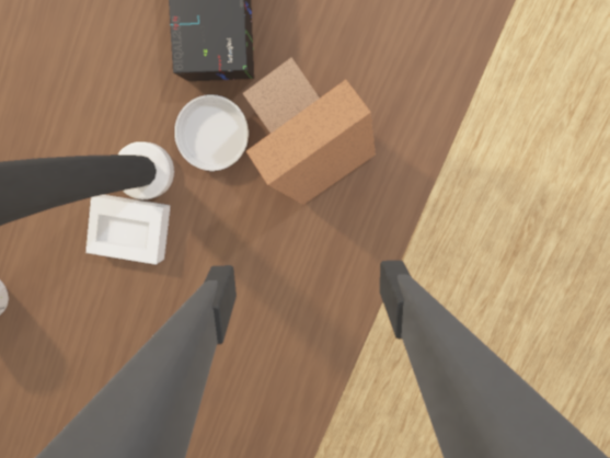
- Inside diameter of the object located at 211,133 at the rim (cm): 11.0
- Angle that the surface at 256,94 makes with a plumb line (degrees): 90
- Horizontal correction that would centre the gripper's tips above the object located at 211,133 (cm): 19.0
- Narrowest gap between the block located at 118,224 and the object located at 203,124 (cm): 8.3
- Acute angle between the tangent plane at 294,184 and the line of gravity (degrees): 17
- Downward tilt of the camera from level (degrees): 79
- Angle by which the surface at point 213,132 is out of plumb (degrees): 90
